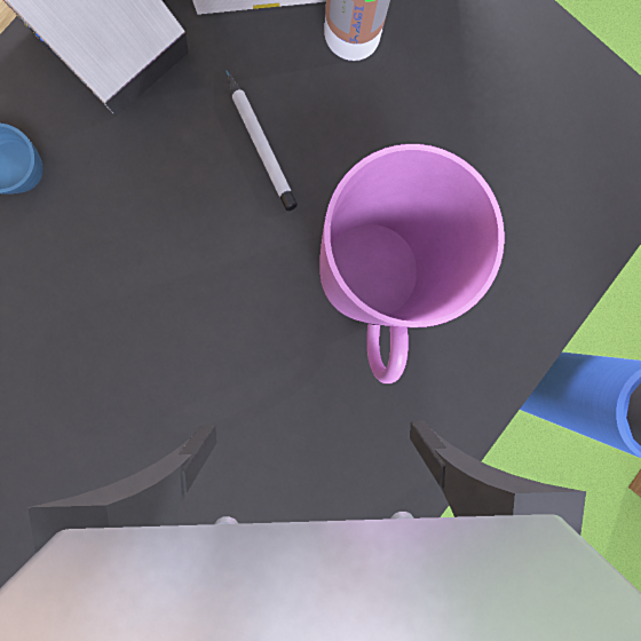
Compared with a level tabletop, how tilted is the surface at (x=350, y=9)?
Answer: 90 degrees
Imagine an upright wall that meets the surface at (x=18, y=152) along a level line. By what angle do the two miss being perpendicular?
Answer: 0 degrees
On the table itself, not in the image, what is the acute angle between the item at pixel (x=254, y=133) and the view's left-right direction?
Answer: 64 degrees
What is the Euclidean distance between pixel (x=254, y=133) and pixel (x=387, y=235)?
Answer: 5.7 inches
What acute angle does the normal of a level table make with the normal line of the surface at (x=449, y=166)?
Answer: 89 degrees
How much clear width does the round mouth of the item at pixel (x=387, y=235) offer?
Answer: 3.6 inches
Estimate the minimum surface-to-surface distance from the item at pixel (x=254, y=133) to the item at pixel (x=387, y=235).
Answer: 1.6 inches
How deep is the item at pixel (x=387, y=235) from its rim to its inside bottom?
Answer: 4.0 inches
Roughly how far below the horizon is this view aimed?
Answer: 87 degrees
